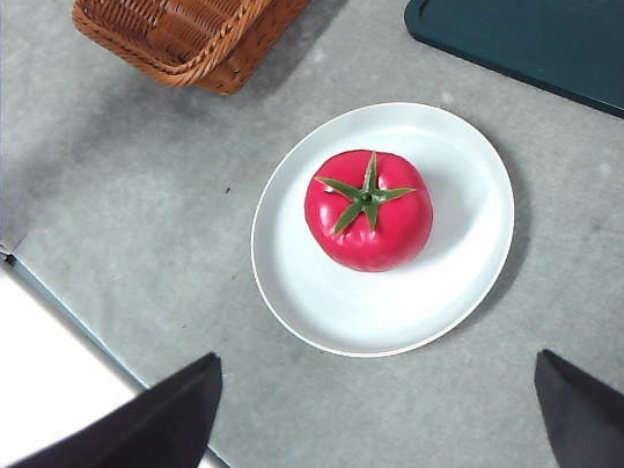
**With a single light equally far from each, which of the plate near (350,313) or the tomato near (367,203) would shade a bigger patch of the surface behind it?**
The plate.

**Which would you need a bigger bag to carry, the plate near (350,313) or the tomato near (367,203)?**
The plate.

